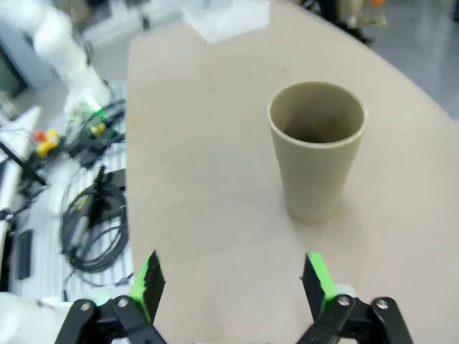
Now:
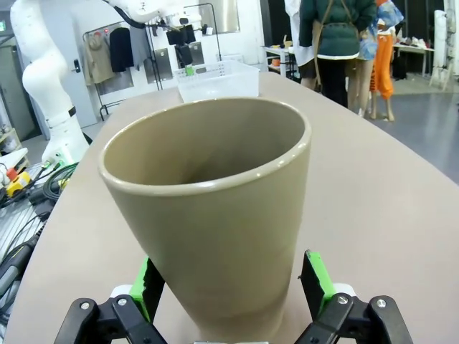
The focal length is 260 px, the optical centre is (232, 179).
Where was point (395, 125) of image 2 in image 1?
[387, 31]
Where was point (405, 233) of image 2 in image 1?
[405, 144]
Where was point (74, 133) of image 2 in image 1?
[93, 80]
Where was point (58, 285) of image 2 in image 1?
[169, 214]
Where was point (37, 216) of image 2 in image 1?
[83, 166]
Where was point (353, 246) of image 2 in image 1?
[372, 152]
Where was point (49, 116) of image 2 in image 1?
[67, 72]
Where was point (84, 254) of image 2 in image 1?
[181, 184]
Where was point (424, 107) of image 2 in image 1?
[415, 13]
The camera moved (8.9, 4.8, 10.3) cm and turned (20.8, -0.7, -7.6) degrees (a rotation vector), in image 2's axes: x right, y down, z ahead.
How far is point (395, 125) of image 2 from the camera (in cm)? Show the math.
Match in image 1: (387, 31)
Lens distortion: too large to triangulate
Estimated depth ≈ 228.8 cm
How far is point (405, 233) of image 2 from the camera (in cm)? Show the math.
Match in image 1: (405, 144)
Lens distortion: too large to triangulate
Estimated depth ≈ 22.7 cm
